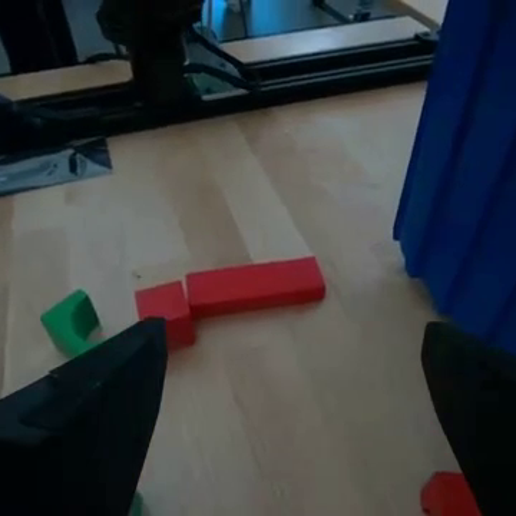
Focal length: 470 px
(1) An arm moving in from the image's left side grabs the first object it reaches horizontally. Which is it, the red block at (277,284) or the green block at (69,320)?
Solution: the green block
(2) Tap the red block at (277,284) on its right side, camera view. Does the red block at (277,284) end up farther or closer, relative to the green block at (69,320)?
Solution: closer
